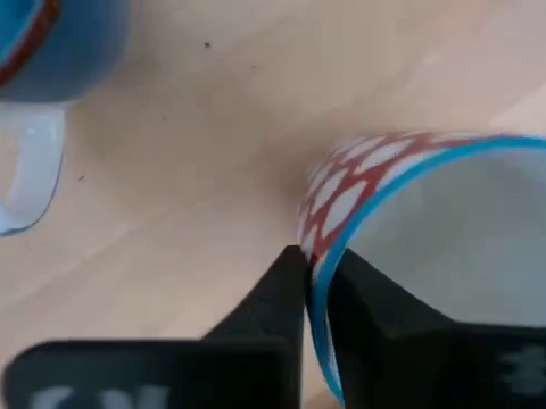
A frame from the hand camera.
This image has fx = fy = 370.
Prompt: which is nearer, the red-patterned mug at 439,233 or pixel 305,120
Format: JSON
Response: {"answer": "red-patterned mug at 439,233"}

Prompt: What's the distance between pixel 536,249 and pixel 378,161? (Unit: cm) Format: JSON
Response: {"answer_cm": 6.9}

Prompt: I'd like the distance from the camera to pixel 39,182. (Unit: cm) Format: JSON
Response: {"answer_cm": 12.1}

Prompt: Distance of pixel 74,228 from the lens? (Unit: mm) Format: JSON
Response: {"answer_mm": 170}

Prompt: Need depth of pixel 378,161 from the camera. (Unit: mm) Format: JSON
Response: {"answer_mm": 101}

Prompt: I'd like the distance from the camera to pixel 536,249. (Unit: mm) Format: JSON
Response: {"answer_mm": 124}

